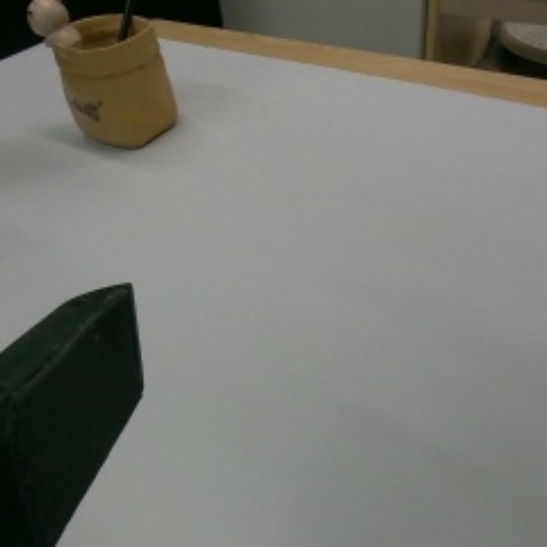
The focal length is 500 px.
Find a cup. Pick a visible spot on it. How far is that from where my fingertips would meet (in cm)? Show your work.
Where the fingertips would meet: at (352, 301), depth: about 11.2 cm
Cup: at (117, 90), depth: about 35.4 cm
Ahead = object depth - fingertip depth = 35.4 - 11.2 = 24.2 cm
Right of the fingertips: about -15.0 cm
Down from the fingertips: about -13.8 cm
Straight-line distance = sqrt(ahead^2 + right^2 + down^2) = sqrt(24.2^2 + (-15.0)^2 + (-13.8)^2) = 31.6 cm
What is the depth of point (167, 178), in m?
0.352
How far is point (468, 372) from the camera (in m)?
0.219
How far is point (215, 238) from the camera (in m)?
0.300
